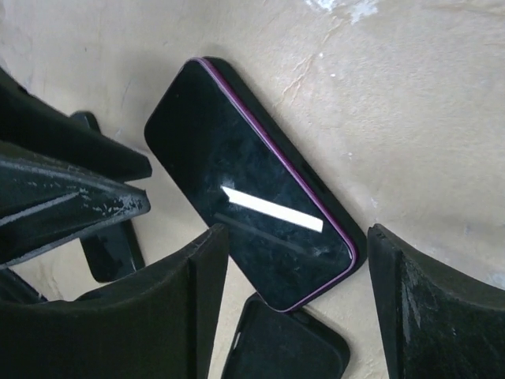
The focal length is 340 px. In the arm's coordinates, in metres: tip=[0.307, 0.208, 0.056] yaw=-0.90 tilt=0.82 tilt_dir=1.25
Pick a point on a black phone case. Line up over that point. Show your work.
Black phone case: pixel (286, 347)
Going straight down, the gripper lands at: (330, 212)
Gap right in the picture ~ -0.036 m
Gap up in the picture ~ -0.103 m
Picture right, in the arm's axes = (cos(yaw), sin(yaw)) = (cos(-0.90), sin(-0.90)) = (0.622, -0.783)
Picture up, in the arm's axes = (-sin(yaw), cos(yaw)) = (0.783, 0.622)
Move = gap right * picture right + gap up * picture up = -0.036 * (0.622, -0.783) + (-0.103) * (0.783, 0.622) = (-0.103, -0.036) m
New position = tip + move = (0.307, 0.208) + (-0.103, -0.036) = (0.204, 0.172) m
Distance to move = sqrt((-0.103)**2 + (-0.036)**2) = 0.109 m
Lined up to begin with (within 0.02 m)? 0.109 >= 0.02, so no
